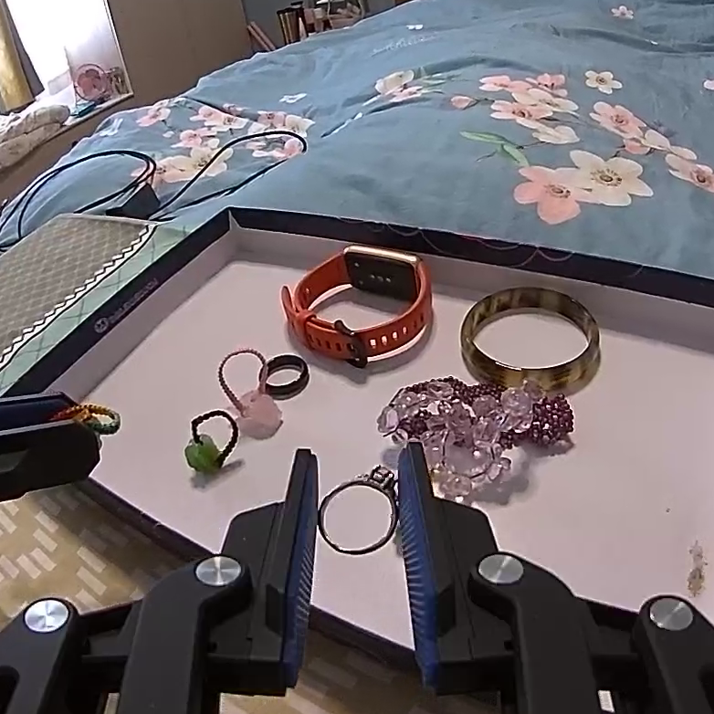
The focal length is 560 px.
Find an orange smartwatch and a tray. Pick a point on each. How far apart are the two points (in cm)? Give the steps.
Orange smartwatch: at (373, 270), depth ≈ 27.9 cm
Tray: at (662, 485), depth ≈ 17.5 cm
Offset across the image ≈ 13.3 cm
Depth offset = 27.9 - 17.5 = 10.4 cm
Distance = sqrt(offset across the image^2 + depth offset^2) = sqrt(13.3^2 + 10.4^2) = 16.9 cm
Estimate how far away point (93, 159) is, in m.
0.878
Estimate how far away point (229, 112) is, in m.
1.006
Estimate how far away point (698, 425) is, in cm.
19.1
